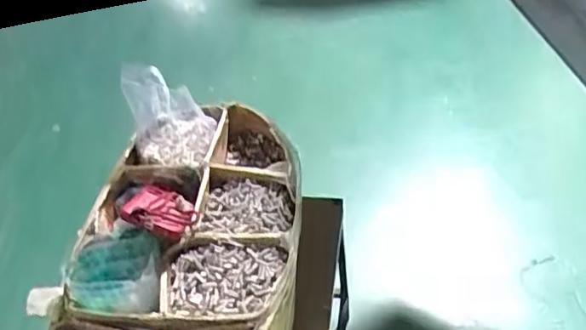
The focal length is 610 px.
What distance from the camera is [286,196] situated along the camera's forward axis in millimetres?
855

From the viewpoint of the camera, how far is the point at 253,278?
761 millimetres

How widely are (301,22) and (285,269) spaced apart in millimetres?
1131

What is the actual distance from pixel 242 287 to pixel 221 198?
162 mm

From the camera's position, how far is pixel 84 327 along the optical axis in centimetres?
75.2

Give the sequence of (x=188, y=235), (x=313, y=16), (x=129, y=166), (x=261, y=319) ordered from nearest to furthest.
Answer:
(x=261, y=319) → (x=188, y=235) → (x=129, y=166) → (x=313, y=16)

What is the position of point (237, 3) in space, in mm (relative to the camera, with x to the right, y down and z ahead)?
(-187, -541, 2027)

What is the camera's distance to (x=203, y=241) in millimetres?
805

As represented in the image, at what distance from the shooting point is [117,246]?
77.0cm

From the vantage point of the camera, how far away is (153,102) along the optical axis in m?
0.93

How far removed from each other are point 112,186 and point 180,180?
0.361 feet

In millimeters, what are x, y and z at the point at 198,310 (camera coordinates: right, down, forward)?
(-115, 177, 732)

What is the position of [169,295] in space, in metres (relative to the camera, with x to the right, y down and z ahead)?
(-0.154, 0.164, 0.759)

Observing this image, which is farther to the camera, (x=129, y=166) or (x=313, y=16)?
(x=313, y=16)

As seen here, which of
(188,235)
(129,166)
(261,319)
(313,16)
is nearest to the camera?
(261,319)

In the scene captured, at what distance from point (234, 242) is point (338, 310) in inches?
17.44

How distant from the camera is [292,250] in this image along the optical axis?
782 mm

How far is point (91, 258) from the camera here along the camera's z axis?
2.526 feet

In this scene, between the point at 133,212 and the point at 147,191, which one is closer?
the point at 133,212

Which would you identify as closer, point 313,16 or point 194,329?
point 194,329

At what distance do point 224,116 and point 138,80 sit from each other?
0.15 meters

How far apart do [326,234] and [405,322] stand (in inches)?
10.99

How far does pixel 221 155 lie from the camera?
0.96 meters
